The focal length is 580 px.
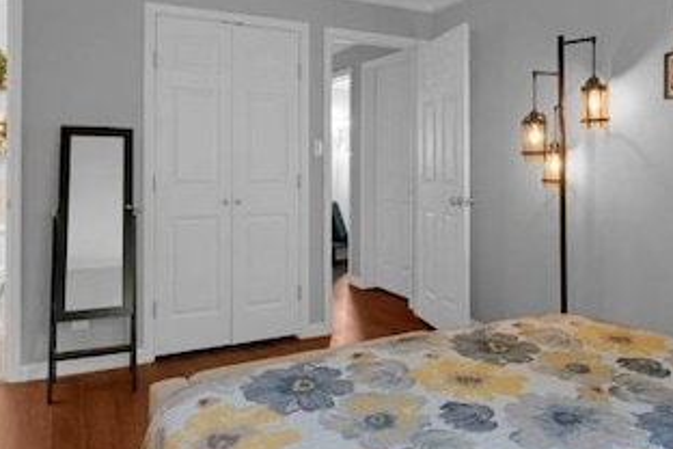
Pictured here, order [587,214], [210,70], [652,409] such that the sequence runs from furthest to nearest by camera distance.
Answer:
1. [210,70]
2. [587,214]
3. [652,409]

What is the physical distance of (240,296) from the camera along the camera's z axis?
3.94 metres

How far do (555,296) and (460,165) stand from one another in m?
1.06

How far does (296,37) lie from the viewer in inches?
155

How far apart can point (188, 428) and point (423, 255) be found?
3242mm

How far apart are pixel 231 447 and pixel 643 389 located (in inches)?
39.8

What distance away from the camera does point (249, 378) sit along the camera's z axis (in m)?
1.57

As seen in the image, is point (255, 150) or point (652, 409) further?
point (255, 150)

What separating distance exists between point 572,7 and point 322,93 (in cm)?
174

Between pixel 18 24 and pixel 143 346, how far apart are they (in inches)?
77.8

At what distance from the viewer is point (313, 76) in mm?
4026

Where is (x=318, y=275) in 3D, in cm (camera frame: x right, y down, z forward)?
(-12, 35, 420)

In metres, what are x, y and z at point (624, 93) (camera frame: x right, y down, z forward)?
(1.52, -0.69, 2.91)

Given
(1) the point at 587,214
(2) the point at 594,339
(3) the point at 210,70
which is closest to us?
(2) the point at 594,339

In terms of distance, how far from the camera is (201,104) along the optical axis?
3713 mm

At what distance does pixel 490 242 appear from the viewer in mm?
3935

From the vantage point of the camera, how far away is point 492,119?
386 cm

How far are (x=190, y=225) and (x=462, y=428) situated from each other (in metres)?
2.79

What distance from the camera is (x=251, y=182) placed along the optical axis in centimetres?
390

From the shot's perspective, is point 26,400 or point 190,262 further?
point 190,262

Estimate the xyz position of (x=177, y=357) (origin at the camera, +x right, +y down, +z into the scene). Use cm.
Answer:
(-98, 82, 380)

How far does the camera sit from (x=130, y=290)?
3.45 m
